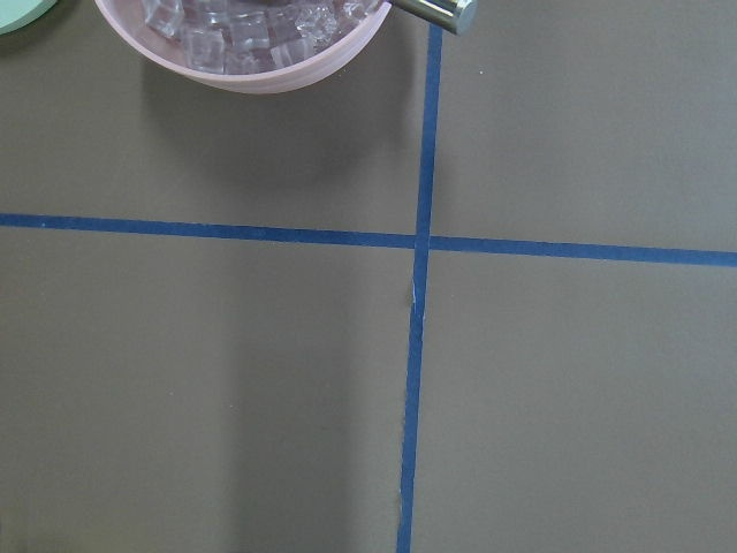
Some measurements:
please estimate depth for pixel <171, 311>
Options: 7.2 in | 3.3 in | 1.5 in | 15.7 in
15.7 in
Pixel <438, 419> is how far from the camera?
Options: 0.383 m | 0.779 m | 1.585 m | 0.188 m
0.383 m
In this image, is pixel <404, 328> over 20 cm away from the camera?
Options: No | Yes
Yes
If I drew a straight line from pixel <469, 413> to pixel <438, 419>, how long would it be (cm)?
2.3 cm
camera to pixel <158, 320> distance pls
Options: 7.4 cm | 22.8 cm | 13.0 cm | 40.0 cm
40.0 cm
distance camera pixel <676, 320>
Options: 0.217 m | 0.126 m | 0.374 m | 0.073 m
0.374 m
